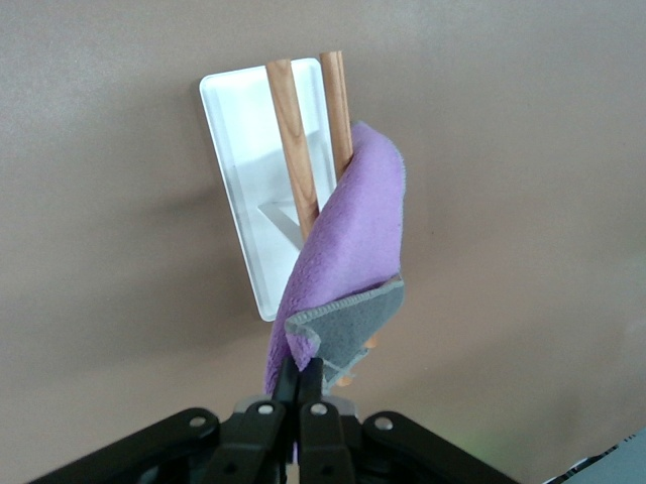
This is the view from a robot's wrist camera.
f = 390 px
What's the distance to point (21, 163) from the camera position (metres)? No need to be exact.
0.29m

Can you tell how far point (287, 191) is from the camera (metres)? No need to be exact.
0.37m

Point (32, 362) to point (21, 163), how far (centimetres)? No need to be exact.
17cm

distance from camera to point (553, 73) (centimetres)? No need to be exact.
44cm

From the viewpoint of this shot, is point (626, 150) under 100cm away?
Yep

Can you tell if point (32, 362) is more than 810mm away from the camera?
Nope

